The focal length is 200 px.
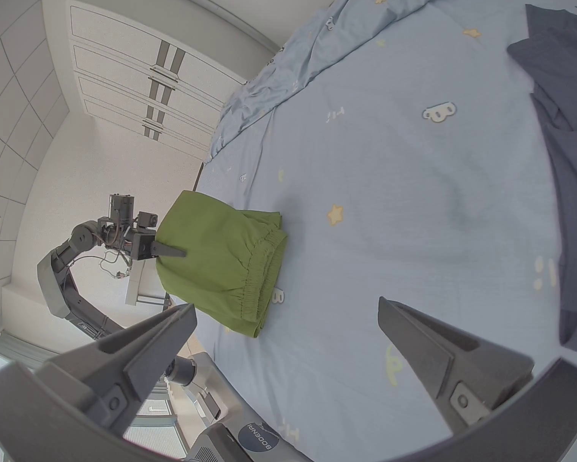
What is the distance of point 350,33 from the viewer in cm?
36.1

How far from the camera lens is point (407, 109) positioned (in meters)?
0.259

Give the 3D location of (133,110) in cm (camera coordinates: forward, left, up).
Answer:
(141.7, 156.5, 117.8)

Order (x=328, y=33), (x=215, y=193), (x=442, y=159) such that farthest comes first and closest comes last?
(x=215, y=193) → (x=328, y=33) → (x=442, y=159)

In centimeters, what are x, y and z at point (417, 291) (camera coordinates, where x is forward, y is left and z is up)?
(20.7, -15.2, -7.4)

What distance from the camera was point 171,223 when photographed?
0.354 metres

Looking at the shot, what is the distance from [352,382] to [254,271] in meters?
0.237

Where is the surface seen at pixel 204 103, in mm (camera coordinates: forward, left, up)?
(1344, 697, 1040)

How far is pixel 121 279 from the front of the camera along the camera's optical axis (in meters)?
2.572

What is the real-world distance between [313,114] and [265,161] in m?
0.207

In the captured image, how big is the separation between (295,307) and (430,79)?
46.0 centimetres

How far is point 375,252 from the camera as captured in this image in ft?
0.860

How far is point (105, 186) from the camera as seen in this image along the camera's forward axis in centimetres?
218.2

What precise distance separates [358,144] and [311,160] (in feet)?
0.391

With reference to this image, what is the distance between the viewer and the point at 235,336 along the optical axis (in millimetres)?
462

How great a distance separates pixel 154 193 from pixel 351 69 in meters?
3.147

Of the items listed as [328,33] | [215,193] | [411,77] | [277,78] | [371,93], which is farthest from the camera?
[215,193]

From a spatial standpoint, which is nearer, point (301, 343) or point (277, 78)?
point (301, 343)

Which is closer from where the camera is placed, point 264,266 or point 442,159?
point 442,159

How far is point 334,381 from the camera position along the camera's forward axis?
248 mm

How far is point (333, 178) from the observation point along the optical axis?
35.5cm

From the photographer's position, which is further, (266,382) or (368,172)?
(266,382)

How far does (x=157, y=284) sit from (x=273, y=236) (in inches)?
140.77
